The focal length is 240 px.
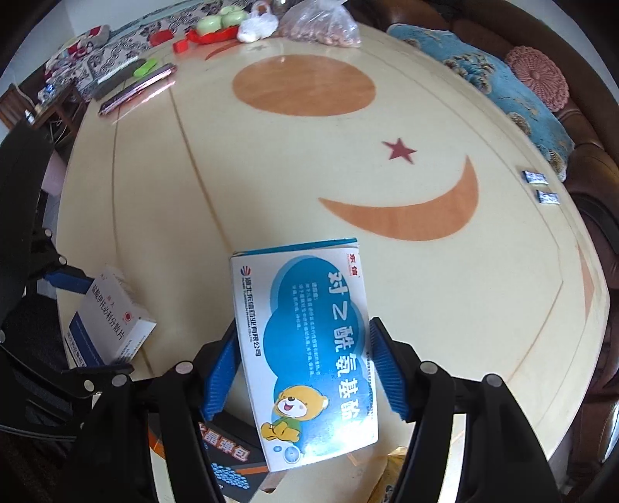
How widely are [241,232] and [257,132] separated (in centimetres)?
11.6

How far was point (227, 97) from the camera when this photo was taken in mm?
243

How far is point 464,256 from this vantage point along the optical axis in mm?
175

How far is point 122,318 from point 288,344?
11.9 centimetres

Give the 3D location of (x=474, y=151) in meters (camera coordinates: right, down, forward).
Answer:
(0.216, -0.142, 0.225)

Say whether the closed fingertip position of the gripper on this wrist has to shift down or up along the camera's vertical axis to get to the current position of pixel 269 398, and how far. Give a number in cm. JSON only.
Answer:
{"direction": "down", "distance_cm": 2.2}

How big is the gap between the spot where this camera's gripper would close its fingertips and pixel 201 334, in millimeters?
79

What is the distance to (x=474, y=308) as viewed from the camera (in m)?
0.159

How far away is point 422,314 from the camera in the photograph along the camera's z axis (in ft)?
0.519

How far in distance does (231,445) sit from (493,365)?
0.208 metres

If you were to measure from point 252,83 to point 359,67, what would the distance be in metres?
0.176

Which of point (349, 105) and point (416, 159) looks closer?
point (416, 159)

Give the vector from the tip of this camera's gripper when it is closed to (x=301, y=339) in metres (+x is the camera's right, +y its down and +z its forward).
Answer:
(-0.003, -0.004, -0.033)

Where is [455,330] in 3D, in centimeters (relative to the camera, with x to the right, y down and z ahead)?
(11.6, 5.4, 15.4)

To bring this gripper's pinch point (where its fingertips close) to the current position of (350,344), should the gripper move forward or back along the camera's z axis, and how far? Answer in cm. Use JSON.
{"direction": "back", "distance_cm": 2.8}

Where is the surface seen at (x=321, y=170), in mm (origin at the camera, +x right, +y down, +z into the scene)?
(13, -80, 198)

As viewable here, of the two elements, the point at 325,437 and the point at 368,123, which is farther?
the point at 368,123

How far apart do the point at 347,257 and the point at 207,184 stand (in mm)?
152

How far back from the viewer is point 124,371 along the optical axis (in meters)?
0.114

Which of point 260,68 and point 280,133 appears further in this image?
point 260,68

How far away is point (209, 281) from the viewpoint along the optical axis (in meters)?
0.163

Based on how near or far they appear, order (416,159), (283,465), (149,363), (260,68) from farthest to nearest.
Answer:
(260,68), (416,159), (149,363), (283,465)

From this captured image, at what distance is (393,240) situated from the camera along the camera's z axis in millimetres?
177

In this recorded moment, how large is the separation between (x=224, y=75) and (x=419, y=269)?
0.378m

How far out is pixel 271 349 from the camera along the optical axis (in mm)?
93

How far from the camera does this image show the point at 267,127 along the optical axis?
21.8cm

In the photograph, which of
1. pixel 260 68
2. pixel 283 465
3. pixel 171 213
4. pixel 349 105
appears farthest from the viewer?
pixel 260 68
